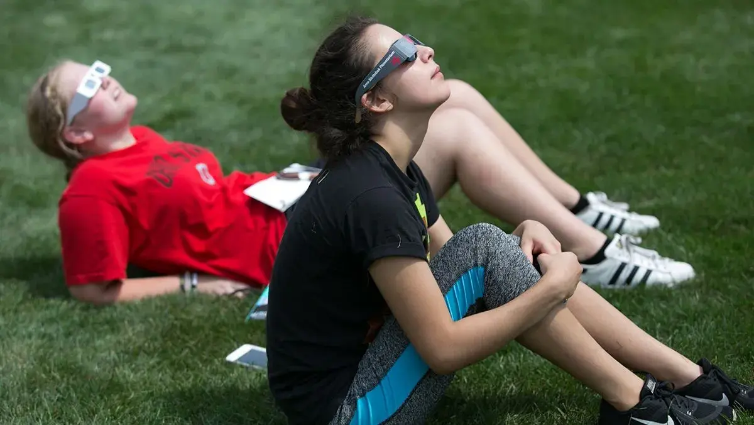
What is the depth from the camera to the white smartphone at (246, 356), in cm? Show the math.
Edges: (225, 358), (266, 367)
Real span across the view ≈ 18.2 cm
Span in pixels = √((266 - 225)² + (367 - 358)²) = 42 px
Focal length ≈ 1720 px
Distance from the camera = focal length · real span / span in pixels = 1720 · 18.2 / 42 = 745.3 cm
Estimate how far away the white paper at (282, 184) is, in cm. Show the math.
Edges: (257, 200), (319, 168)
Real span across the view ≈ 36.2 cm
Span in pixels = √((319 - 257)² + (200 - 168)²) = 70 px
Distance from the camera = focal length · real span / span in pixels = 1720 · 36.2 / 70 = 889.5 cm
